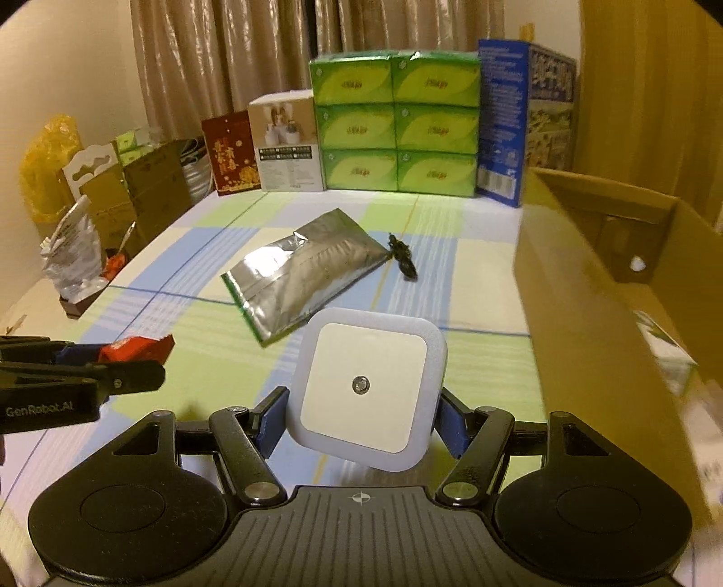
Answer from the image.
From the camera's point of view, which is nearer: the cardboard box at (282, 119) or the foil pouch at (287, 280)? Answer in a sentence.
I'd say the foil pouch.
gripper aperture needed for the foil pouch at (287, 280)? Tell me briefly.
0.078 m, roughly.
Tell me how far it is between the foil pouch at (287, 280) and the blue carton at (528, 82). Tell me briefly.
~0.438 m
